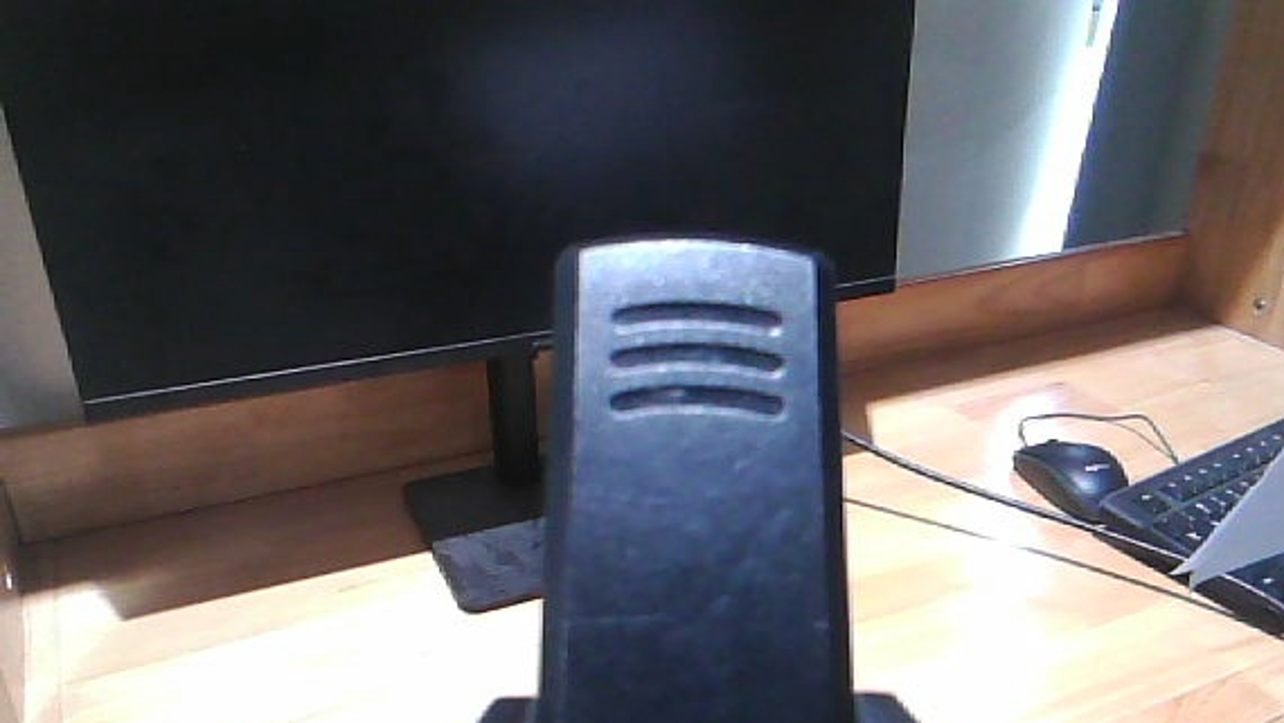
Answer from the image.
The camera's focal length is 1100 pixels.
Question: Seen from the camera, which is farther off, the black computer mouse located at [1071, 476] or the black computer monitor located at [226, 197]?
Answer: the black computer mouse

